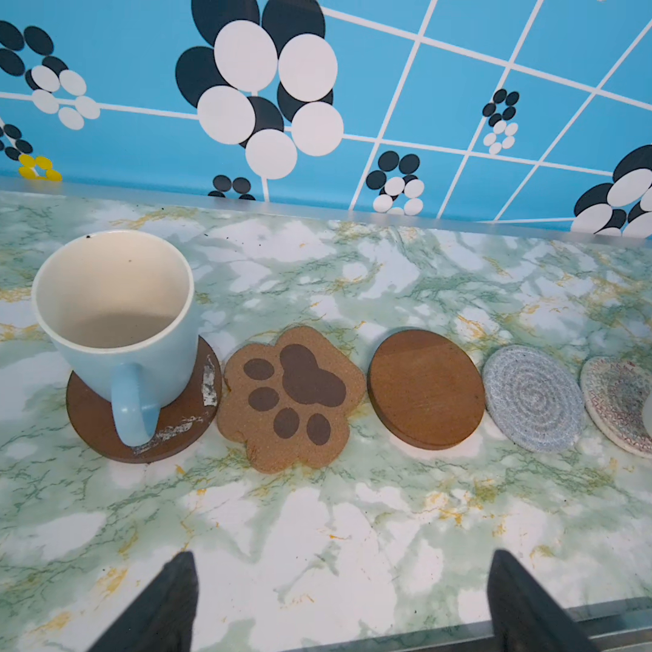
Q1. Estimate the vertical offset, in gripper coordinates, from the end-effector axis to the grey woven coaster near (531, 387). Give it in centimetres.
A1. down by 13.0 centimetres

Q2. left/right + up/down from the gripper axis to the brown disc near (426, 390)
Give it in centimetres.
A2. right by 8.4 centimetres / down by 11.6 centimetres

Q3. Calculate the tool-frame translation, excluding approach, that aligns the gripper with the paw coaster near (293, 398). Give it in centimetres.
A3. left by 3.5 centimetres / down by 10.9 centimetres

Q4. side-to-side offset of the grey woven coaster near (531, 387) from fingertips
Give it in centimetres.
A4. right by 19.3 centimetres

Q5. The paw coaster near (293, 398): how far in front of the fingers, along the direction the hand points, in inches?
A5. 9.0 inches

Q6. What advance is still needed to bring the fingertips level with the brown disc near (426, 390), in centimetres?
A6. 25.0 centimetres

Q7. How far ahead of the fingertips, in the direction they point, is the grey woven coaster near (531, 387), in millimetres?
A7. 275 millimetres

